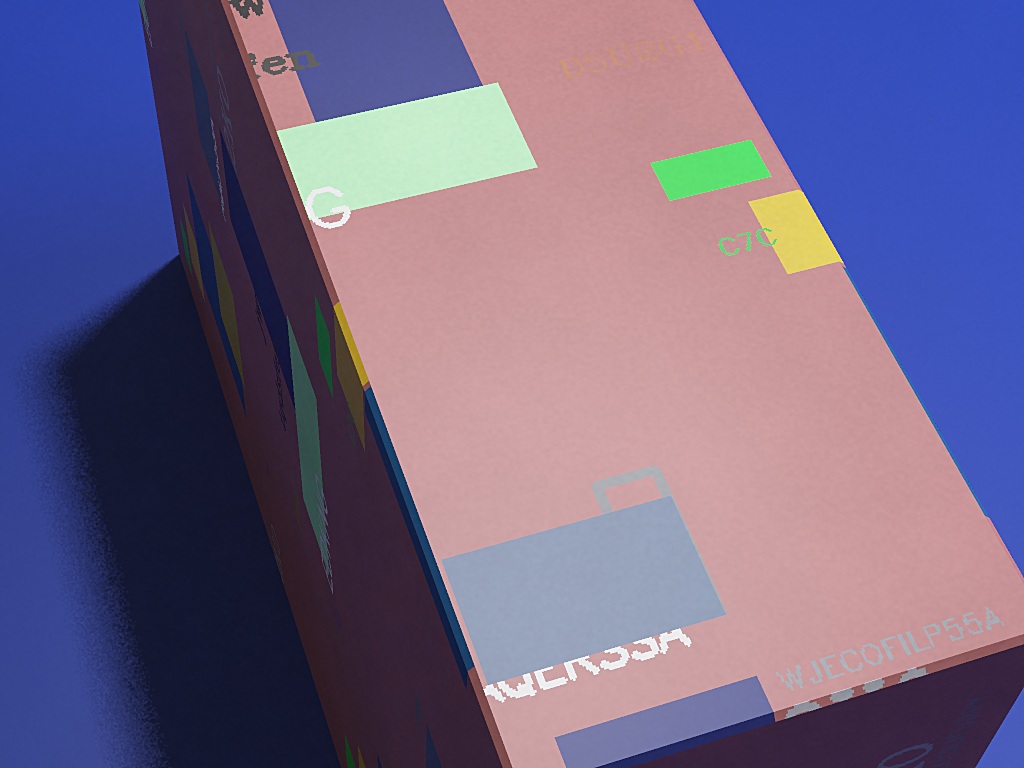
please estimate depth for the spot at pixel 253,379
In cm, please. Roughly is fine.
34 centimeters.

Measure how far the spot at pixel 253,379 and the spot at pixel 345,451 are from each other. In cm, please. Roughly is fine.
10 centimeters.

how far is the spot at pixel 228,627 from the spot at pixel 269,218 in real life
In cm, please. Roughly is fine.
15 centimeters.

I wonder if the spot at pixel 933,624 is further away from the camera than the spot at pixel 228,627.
No.

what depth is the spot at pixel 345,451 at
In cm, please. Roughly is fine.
24 centimeters.

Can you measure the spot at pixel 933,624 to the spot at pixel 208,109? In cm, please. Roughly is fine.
16 centimeters.

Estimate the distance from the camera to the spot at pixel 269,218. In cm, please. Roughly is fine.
26 centimeters.

